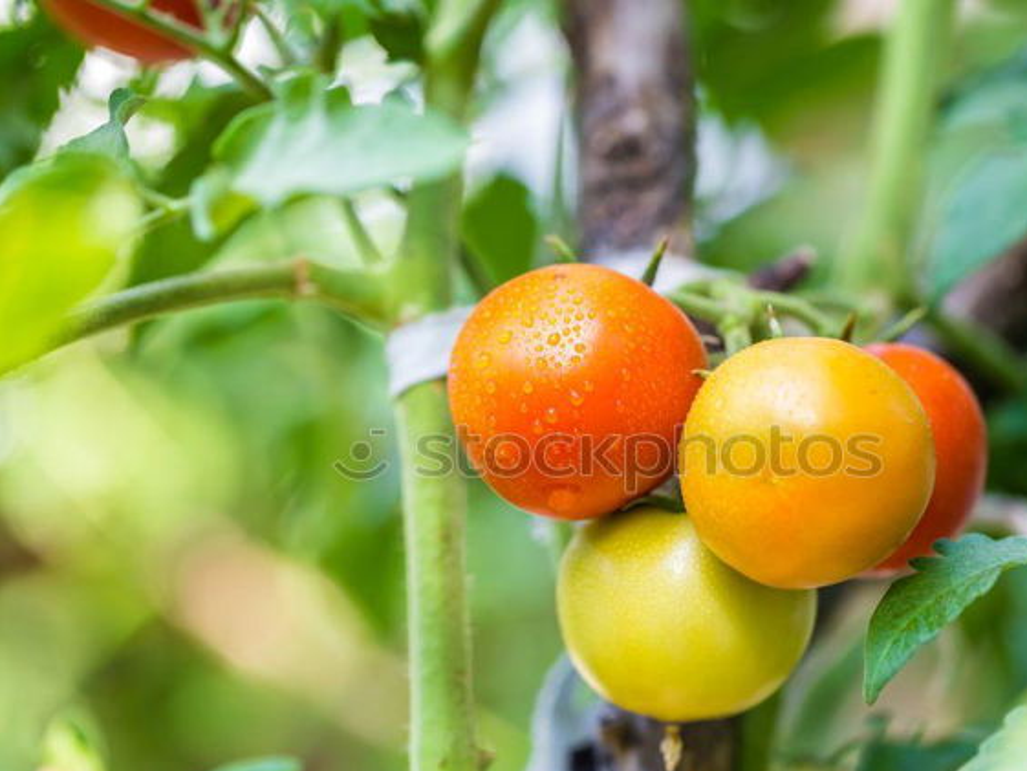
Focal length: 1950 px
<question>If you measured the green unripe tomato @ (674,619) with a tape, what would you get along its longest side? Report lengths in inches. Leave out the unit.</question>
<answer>2.0</answer>
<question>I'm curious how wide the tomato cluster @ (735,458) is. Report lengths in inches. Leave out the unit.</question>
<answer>3.9</answer>
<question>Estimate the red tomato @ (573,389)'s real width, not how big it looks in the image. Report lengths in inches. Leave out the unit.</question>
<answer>1.9</answer>
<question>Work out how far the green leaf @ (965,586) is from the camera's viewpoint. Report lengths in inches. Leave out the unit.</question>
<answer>14.2</answer>
